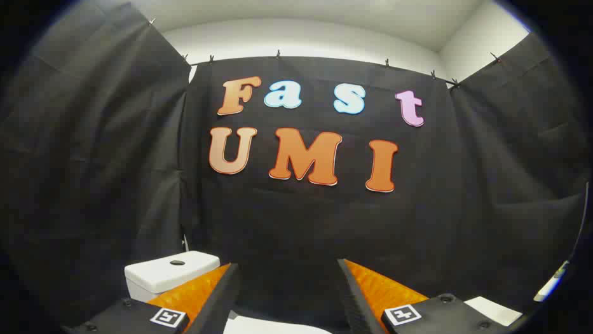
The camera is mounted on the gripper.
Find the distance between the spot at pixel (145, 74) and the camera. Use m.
0.922 m, roughly.
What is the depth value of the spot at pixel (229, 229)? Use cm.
114.6 cm.
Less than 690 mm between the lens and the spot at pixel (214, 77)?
No
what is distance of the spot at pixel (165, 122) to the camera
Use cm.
Close to 119.9 cm.
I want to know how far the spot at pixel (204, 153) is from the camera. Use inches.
49.9 in from the camera.
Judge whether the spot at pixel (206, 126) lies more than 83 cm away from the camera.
Yes
